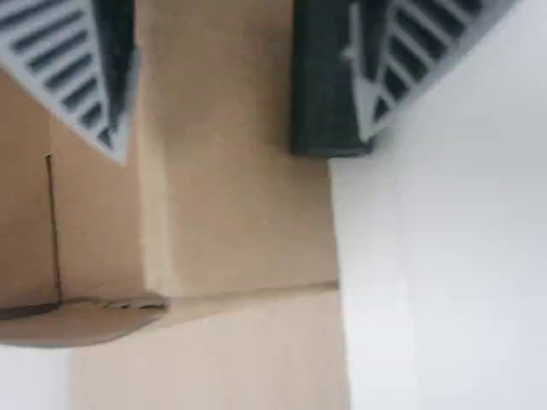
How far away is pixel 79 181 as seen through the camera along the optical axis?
0.148 meters

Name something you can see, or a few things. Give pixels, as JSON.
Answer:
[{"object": "cardboard box", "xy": [232, 214]}]
